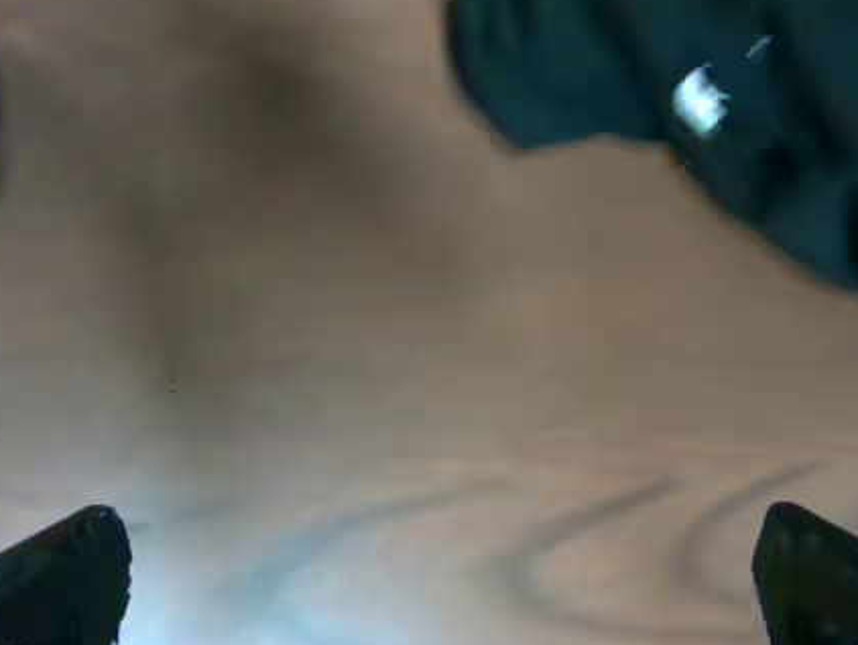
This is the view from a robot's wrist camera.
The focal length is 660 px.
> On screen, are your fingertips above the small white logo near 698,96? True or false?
False.
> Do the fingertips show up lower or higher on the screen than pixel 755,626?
In the picture, the fingertips appear higher than pixel 755,626.
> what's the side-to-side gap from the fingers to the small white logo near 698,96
13.4 centimeters right or so.
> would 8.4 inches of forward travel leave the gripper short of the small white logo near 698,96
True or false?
True.
